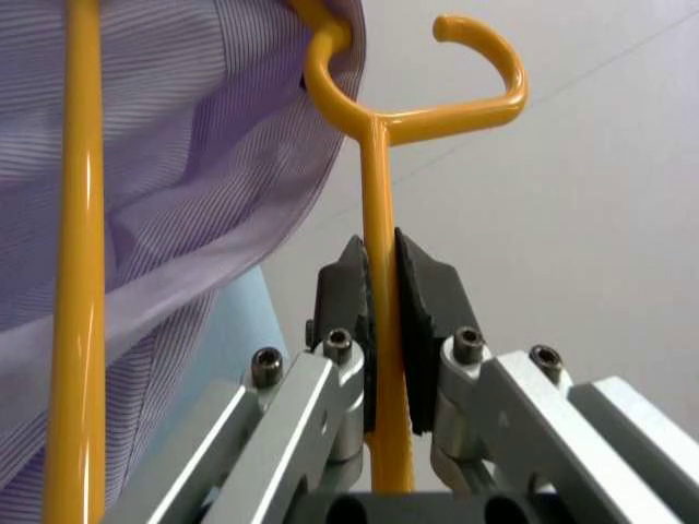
Question: So how far away from us is pixel (x=558, y=61) in this picture? I need it in meters.
Answer: 0.654

Question: Which is more close to camera, pixel (x=488, y=110) or pixel (x=399, y=353)?
Answer: pixel (x=399, y=353)

Question: What is the distance between the camera and pixel (x=473, y=71)? I need it in meters.
Answer: 0.662

Question: Find the distance between pixel (x=371, y=76) and the camera. I need it in meters.
Answer: 0.677

Question: At what distance from the camera does pixel (x=281, y=52) appear? I need it in meters.
Answer: 0.181

Question: what depth is pixel (x=370, y=260) at
I need it in meters.
Answer: 0.127

